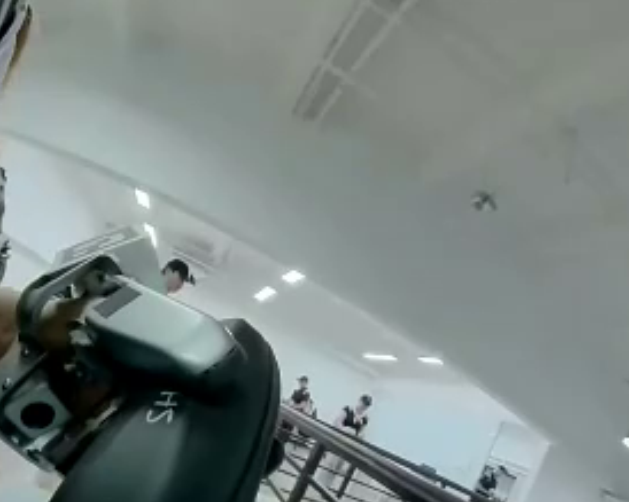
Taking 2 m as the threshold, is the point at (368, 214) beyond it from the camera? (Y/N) Y
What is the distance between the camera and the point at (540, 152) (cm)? 275.9 cm
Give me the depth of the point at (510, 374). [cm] 397.4 cm
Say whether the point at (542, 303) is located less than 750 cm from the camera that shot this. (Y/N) Y
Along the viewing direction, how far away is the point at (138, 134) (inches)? 124.6 in
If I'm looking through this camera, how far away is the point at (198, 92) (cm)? 314.1 cm
